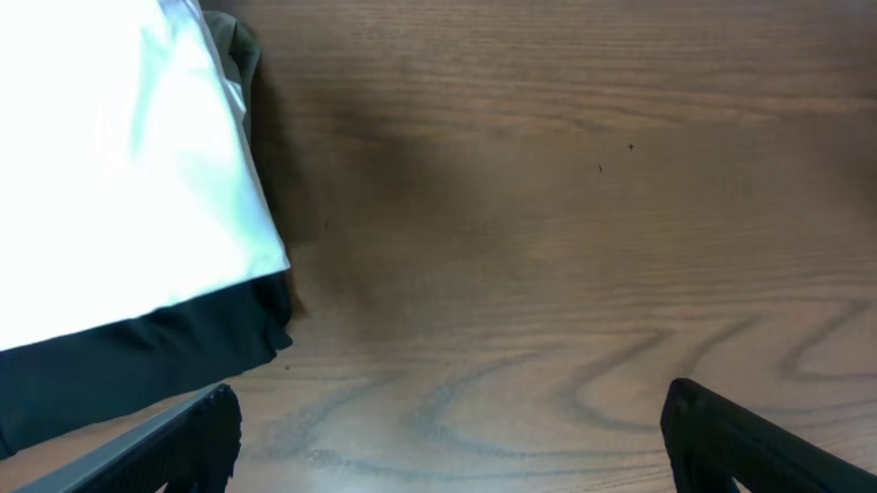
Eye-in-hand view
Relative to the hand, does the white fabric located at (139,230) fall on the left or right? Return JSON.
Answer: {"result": "left"}
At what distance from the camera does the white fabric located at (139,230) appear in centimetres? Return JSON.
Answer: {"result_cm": 22}
